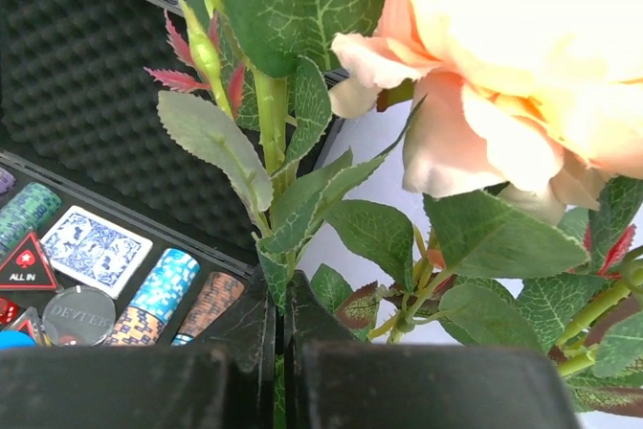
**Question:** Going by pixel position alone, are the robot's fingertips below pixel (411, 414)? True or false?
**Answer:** false

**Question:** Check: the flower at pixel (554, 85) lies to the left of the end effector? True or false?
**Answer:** false

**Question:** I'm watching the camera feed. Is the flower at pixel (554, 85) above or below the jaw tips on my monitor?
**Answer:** above

